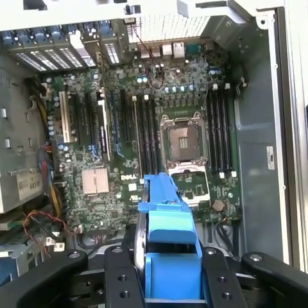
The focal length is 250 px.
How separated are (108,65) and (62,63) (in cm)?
7.3

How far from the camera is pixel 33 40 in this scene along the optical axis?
0.310 metres

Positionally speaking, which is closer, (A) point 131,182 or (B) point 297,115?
(A) point 131,182

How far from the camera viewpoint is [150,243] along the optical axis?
0.101m

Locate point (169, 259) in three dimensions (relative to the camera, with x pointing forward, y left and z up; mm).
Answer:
(93, -6, -39)

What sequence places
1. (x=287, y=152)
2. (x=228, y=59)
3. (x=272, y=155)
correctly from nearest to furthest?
(x=287, y=152) → (x=272, y=155) → (x=228, y=59)

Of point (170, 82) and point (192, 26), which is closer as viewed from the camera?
point (192, 26)

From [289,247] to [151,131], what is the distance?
259 millimetres

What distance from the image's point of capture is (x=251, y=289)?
0.099 m

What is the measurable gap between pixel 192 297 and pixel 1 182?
28.1 cm

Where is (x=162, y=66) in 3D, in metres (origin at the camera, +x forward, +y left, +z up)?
(0.425, -0.014, 0.148)

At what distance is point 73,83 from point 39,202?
0.701 feet

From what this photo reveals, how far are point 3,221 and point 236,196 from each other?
0.383m

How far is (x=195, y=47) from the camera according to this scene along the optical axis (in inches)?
16.74

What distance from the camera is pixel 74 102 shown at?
0.427 m

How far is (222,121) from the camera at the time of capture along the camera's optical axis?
1.444 ft

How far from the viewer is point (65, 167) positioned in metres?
0.434

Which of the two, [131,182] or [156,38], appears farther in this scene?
[131,182]

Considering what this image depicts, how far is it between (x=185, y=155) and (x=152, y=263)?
35.5 cm

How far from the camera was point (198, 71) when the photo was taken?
0.434m

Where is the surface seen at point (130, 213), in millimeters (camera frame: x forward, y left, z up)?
(446, 42, -106)

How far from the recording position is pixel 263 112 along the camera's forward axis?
1.105ft

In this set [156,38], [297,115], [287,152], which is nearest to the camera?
[287,152]
